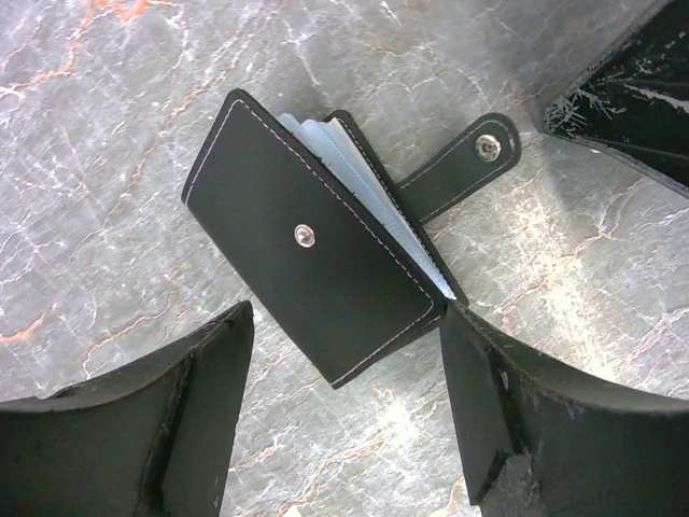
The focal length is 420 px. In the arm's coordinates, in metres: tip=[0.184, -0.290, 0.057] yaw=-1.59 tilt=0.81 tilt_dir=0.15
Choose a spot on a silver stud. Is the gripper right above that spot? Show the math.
Silver stud: pixel (306, 236)
Going straight down, the gripper lands at: (347, 312)
Offset right in the image: about -0.015 m
Offset up in the image: about 0.028 m
Image right, in the arm's axes = (cos(yaw), sin(yaw)) = (cos(-1.59), sin(-1.59)) = (-0.019, -1.000)
Image up, in the arm's axes = (-sin(yaw), cos(yaw)) = (1.000, -0.019)
Move = offset right * image right + offset up * image up = -0.015 * (-0.019, -1.000) + 0.028 * (1.000, -0.019) = (0.028, 0.014) m
Target = tip + move = (0.184, -0.290) + (0.028, 0.014) = (0.212, -0.276) m
Length of the move = sqrt(0.028^2 + 0.014^2) = 0.031 m
Lined up (within 0.02 m)? 0.031 >= 0.02, so no
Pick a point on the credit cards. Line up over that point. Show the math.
Credit cards: pixel (371, 189)
Going straight down, the gripper lands at: (347, 312)
Offset right in the image: about 0.006 m
Offset up in the image: about 0.046 m
Image right, in the arm's axes = (cos(yaw), sin(yaw)) = (cos(-1.59), sin(-1.59)) = (-0.019, -1.000)
Image up, in the arm's axes = (-sin(yaw), cos(yaw)) = (1.000, -0.019)
Move = offset right * image right + offset up * image up = 0.006 * (-0.019, -1.000) + 0.046 * (1.000, -0.019) = (0.046, -0.007) m
Target = tip + move = (0.184, -0.290) + (0.046, -0.007) = (0.230, -0.297) m
Length of the move = sqrt(0.046^2 + (-0.007)^2) = 0.047 m
Already lined up (within 0.02 m)? 0.047 >= 0.02, so no
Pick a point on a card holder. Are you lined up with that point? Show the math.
Card holder: pixel (312, 280)
Going straight down, the gripper lands at: (347, 312)
Offset right in the image: about -0.013 m
Offset up in the image: about 0.011 m
Image right, in the arm's axes = (cos(yaw), sin(yaw)) = (cos(-1.59), sin(-1.59)) = (-0.019, -1.000)
Image up, in the arm's axes = (-sin(yaw), cos(yaw)) = (1.000, -0.019)
Move = offset right * image right + offset up * image up = -0.013 * (-0.019, -1.000) + 0.011 * (1.000, -0.019) = (0.011, 0.013) m
Target = tip + move = (0.184, -0.290) + (0.011, 0.013) = (0.195, -0.277) m
Length of the move = sqrt(0.011^2 + 0.013^2) = 0.017 m
Lined up (within 0.02 m)? 0.017 < 0.02, so yes
